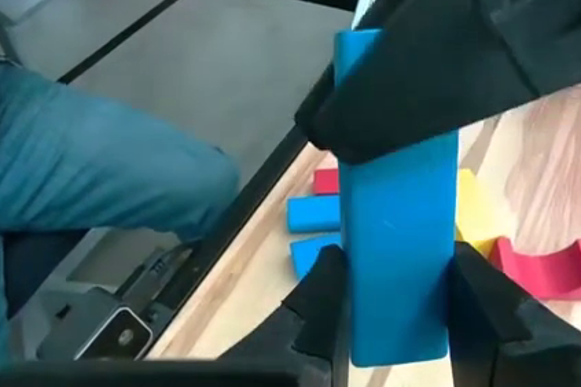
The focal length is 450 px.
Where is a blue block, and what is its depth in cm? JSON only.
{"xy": [399, 188], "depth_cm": 9.1}
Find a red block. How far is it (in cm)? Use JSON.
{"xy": [559, 275], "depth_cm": 28.8}
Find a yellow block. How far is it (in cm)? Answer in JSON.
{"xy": [477, 224], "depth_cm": 29.7}
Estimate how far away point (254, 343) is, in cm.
6.3
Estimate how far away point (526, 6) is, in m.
0.07
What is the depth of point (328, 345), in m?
0.06
